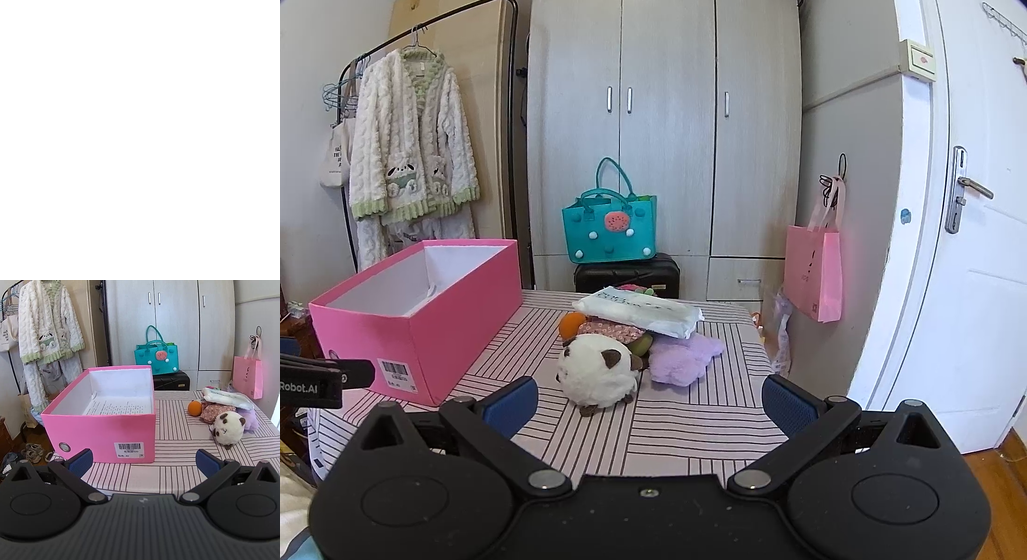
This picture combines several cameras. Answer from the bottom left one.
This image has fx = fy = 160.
- I need to know which of the fluffy robe at (47, 327) and the white panda plush at (229, 429) is farther from the camera. Use a full sentence.
- When the fluffy robe at (47, 327) and the white panda plush at (229, 429) are compared by camera distance, the farther is the fluffy robe.
- How far is the pink box at (98, 426) from me, looking through this camera? Use a full sentence.
- Seen from the camera, the pink box at (98, 426) lies at a depth of 25.0 centimetres.
- how far past the orange ball at (194, 408) is the point at (240, 310), depth-wise
Use a full sentence.
- The offset in depth of the point at (240, 310) relative to the orange ball at (194, 408) is 49.5 centimetres.
